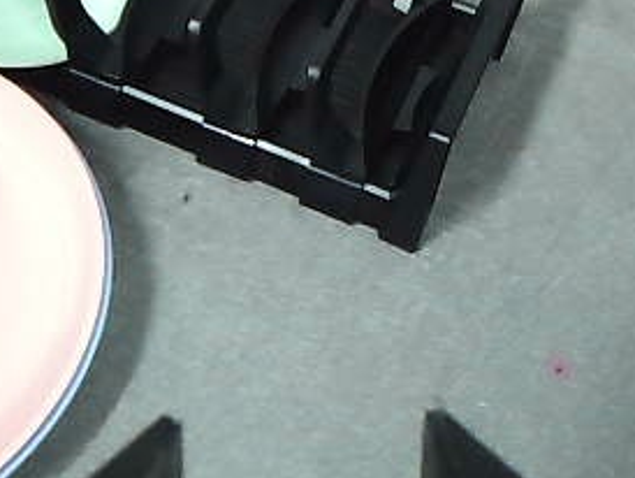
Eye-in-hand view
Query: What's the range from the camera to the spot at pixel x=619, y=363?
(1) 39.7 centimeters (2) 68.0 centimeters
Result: 1
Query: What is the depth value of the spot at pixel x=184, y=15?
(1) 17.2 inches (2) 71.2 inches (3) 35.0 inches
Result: 1
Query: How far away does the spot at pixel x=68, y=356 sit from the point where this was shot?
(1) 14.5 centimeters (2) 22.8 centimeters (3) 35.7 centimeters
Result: 3
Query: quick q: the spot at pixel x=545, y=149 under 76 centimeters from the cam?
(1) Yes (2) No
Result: 1
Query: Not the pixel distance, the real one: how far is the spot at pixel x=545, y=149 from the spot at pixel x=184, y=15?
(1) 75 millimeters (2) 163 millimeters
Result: 2
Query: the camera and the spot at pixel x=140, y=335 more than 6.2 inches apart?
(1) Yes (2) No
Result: 1
